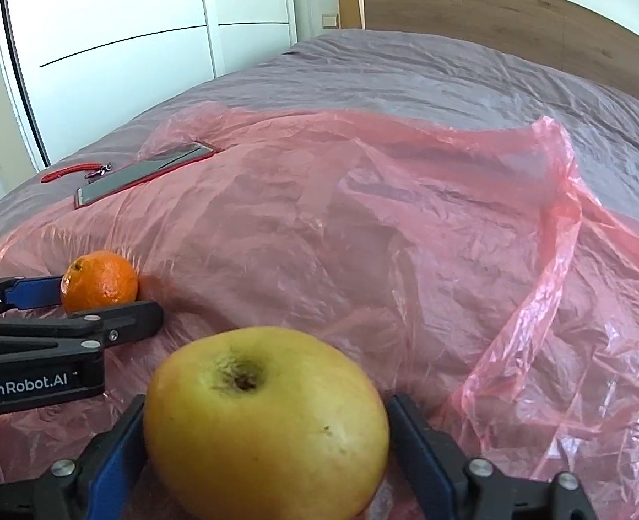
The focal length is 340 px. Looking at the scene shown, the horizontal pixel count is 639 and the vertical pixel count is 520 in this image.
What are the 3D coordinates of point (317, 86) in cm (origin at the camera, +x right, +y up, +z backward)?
(0.5, 31.3, -55.8)

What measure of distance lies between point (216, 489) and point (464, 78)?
1.021 meters

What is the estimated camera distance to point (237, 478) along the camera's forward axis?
6.2cm

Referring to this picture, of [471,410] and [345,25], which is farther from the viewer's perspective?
[345,25]

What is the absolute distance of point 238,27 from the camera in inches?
43.64

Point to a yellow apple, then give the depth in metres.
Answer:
(265,432), 0.067 metres

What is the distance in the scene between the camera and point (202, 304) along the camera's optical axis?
0.149 m

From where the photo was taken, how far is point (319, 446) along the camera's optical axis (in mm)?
67

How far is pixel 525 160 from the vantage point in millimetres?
208

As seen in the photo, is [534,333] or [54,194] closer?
[534,333]

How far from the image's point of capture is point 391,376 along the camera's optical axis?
0.113 m

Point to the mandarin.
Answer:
[99,280]

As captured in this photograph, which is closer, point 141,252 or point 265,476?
point 265,476

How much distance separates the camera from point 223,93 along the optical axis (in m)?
0.563

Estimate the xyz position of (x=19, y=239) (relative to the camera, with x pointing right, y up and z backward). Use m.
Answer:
(-0.252, 0.029, -0.206)

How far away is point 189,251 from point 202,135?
0.894ft

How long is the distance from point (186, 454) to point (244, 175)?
0.647 feet

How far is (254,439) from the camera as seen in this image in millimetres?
65

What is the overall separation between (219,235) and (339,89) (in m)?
0.451
